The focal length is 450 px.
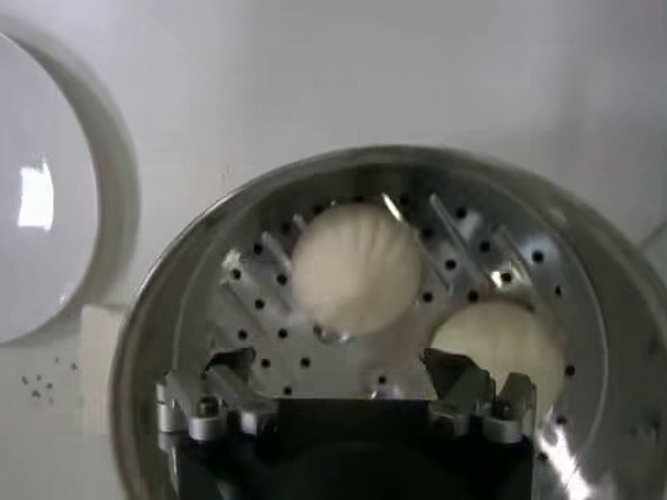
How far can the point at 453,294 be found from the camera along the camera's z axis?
11.22 inches

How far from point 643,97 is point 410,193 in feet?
0.867

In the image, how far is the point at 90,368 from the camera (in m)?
0.251

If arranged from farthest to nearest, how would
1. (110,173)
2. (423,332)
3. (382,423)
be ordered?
(110,173) → (423,332) → (382,423)

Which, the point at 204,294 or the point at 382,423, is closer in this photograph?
the point at 382,423

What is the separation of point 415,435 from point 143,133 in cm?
37.8

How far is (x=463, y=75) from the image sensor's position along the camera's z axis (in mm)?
391

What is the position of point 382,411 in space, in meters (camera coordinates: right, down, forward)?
(0.017, 0.057, 0.159)

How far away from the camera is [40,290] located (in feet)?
1.455

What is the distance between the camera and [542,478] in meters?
0.298

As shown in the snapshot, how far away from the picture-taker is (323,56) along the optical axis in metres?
0.393

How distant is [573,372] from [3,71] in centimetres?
53.1

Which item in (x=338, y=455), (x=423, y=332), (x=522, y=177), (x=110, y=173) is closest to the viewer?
(x=338, y=455)

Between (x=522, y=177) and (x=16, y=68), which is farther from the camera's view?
(x=16, y=68)

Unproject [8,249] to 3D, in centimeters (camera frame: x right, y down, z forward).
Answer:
(-33.5, -0.1, 44.4)

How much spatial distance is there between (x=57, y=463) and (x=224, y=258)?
402mm

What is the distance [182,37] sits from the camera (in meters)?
0.395

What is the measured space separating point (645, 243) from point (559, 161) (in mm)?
111

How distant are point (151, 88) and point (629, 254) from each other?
39.4 cm

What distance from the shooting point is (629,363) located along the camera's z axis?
0.860 feet

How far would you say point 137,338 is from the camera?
226mm

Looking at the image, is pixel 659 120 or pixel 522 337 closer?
pixel 522 337

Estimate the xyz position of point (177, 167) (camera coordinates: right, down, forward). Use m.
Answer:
(-0.149, -0.078, 0.420)
